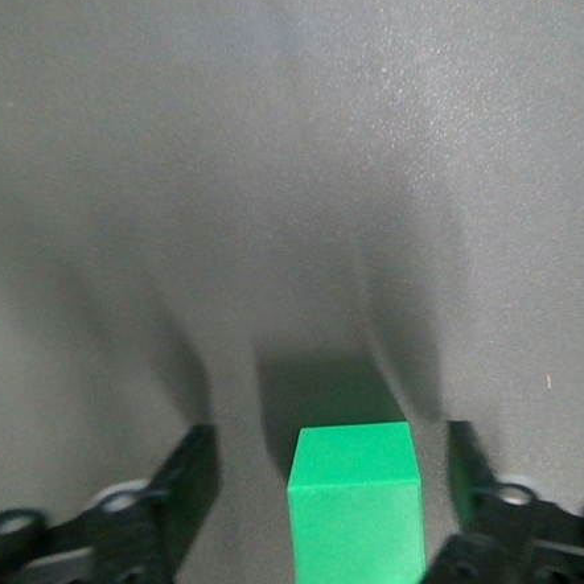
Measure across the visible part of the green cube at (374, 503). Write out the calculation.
Physical span: about 3.3 cm
Edges: (290, 508), (422, 501)
Span in pixels = sqrt((422 - 290)^2 + (508 - 501)^2) = 132 px
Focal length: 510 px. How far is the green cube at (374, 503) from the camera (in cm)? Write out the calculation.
Depth = focal length * physical span / span in pixels = 510 * 3.3 / 132 = 12.8 cm
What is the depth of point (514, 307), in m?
0.16
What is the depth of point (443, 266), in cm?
15.6
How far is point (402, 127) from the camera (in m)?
0.15
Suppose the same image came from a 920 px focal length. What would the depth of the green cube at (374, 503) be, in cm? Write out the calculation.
Depth = focal length * physical span / span in pixels = 920 * 3.3 / 132 = 23.0 cm
